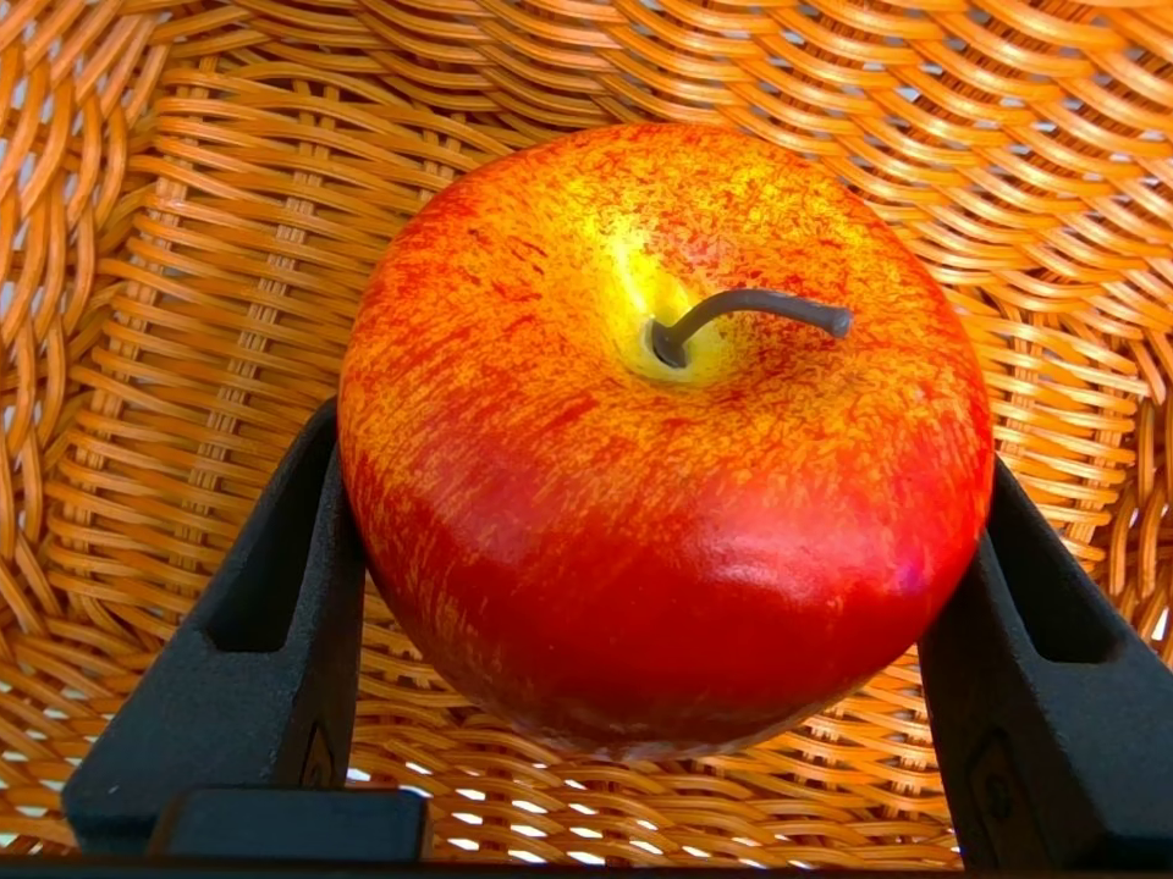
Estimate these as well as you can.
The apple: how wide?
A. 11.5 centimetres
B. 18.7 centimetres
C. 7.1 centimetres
C
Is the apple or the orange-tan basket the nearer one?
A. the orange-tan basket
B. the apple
B
